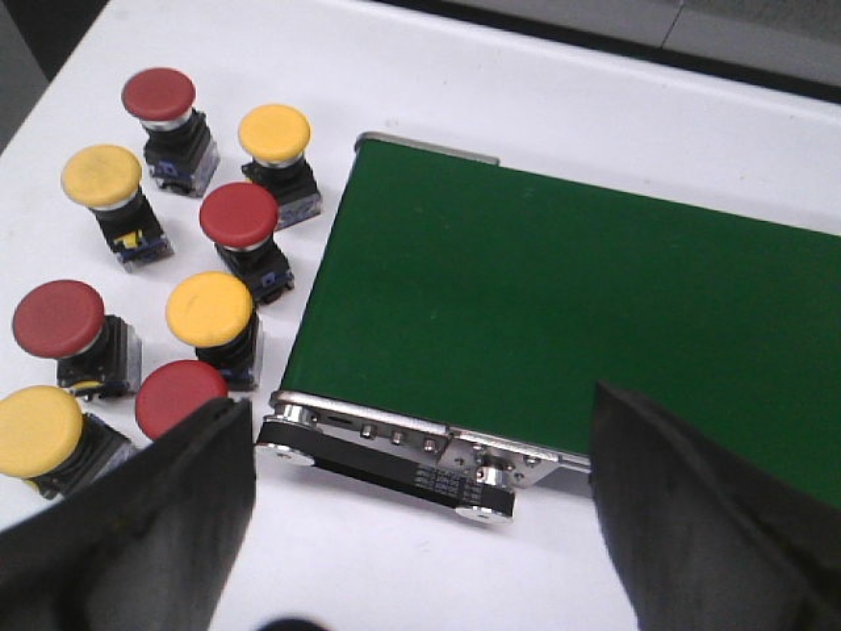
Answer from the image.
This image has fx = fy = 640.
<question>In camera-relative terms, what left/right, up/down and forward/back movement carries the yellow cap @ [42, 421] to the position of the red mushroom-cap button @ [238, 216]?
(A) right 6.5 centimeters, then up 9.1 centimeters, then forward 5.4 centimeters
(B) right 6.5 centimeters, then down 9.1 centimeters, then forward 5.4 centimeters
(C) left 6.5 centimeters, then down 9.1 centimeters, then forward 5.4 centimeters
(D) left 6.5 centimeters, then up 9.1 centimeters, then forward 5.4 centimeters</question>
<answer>(A) right 6.5 centimeters, then up 9.1 centimeters, then forward 5.4 centimeters</answer>
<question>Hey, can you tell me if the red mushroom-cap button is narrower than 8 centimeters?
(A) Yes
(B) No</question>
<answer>(A) Yes</answer>
